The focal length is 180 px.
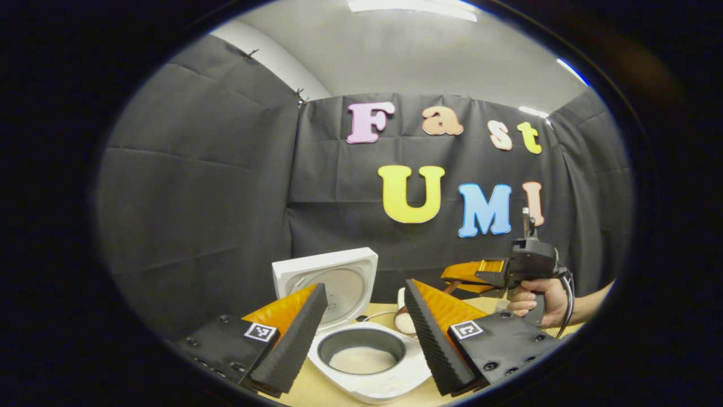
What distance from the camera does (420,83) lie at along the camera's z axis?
6.329ft

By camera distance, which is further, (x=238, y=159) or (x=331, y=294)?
(x=238, y=159)

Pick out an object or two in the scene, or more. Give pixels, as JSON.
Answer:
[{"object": "open rice cooker", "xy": [361, 353]}]

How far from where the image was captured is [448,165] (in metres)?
0.913

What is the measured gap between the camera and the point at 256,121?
0.726 metres

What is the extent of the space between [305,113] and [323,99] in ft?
0.592

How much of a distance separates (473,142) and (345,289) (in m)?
1.078

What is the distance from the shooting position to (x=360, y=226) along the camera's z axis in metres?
0.948

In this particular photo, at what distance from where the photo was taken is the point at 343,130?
1.010m

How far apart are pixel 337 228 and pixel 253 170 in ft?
1.827

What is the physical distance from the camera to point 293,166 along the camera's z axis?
1.021 m

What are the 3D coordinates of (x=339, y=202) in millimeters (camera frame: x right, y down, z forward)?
(-128, -28, 966)

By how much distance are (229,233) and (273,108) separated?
2.695 feet

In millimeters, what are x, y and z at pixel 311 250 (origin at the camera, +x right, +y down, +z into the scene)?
(-290, 278, 962)

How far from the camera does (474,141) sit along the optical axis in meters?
0.873

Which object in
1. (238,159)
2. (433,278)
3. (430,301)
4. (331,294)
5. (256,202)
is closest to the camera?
(430,301)

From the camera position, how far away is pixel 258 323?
0.073 meters

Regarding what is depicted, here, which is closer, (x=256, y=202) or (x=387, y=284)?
(x=256, y=202)
